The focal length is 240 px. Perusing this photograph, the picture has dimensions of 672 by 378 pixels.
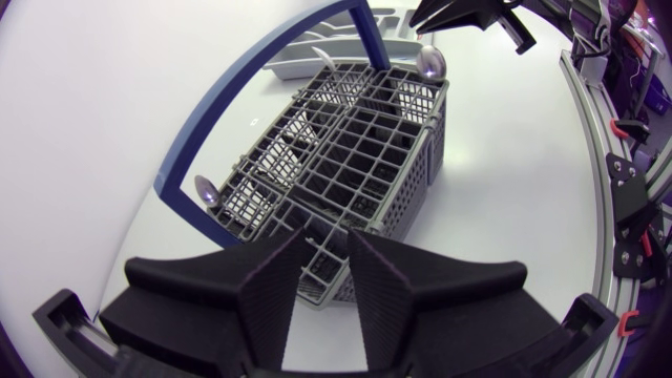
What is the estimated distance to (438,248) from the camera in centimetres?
22.4

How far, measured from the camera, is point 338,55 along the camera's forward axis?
1.584ft

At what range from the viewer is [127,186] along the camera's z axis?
1.515ft

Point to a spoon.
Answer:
[206, 193]

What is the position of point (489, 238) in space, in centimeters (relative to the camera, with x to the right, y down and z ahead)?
(17.6, 7.3, 20.6)

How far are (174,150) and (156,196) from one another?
503mm

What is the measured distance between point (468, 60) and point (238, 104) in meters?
0.53

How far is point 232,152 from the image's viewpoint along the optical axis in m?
0.44

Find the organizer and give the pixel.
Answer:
(359, 49)

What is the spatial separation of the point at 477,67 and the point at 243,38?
0.70 metres

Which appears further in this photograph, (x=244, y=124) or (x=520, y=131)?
(x=244, y=124)

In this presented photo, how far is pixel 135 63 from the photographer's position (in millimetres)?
411

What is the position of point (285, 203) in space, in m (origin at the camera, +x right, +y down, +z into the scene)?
(-0.032, 0.025, 0.182)

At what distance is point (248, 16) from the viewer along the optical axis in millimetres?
664

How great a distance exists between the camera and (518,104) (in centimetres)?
27.4

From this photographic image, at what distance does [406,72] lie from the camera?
20.9 centimetres

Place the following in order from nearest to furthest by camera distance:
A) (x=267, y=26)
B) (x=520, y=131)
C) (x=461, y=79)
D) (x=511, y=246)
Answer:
(x=511, y=246)
(x=520, y=131)
(x=461, y=79)
(x=267, y=26)

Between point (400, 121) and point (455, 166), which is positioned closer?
point (400, 121)

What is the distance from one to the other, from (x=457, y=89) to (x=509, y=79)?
11.6 centimetres
